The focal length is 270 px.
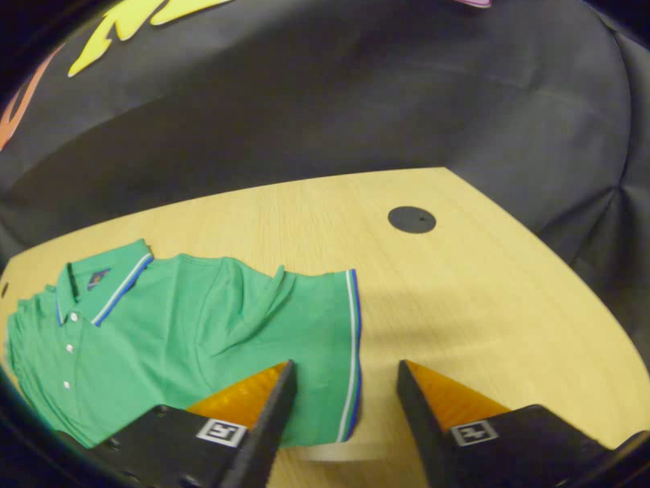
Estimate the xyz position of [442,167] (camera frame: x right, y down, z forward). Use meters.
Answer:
(0.193, -0.148, 0.382)

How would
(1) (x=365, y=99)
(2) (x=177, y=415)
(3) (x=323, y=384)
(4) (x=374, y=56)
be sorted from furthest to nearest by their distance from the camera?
(1) (x=365, y=99)
(4) (x=374, y=56)
(3) (x=323, y=384)
(2) (x=177, y=415)

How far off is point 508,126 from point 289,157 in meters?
0.351

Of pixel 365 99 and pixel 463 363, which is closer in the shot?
pixel 463 363

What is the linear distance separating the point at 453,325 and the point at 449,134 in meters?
0.324

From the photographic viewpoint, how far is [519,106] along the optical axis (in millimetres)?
261

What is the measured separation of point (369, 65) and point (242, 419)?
391 mm

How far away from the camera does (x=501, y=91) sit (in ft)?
0.835

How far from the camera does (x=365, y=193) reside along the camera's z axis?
0.327 meters

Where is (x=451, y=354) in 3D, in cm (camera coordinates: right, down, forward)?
(8.9, 9.0, 15.2)

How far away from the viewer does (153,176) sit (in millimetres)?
320

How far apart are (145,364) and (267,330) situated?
10.6 centimetres

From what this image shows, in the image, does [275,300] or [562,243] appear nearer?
[275,300]

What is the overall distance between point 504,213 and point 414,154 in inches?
6.77

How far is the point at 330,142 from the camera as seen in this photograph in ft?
1.118

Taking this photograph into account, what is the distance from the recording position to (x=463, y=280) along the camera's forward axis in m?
0.204

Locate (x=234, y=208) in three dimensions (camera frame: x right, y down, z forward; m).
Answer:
(-0.117, -0.052, 0.318)

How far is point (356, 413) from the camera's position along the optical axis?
11.3cm

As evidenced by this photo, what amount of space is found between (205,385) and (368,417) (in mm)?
104

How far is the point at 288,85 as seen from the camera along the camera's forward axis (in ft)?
0.881

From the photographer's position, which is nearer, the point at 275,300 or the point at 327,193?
the point at 275,300

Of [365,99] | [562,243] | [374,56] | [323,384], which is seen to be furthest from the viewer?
[562,243]

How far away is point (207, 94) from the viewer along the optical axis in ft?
0.834
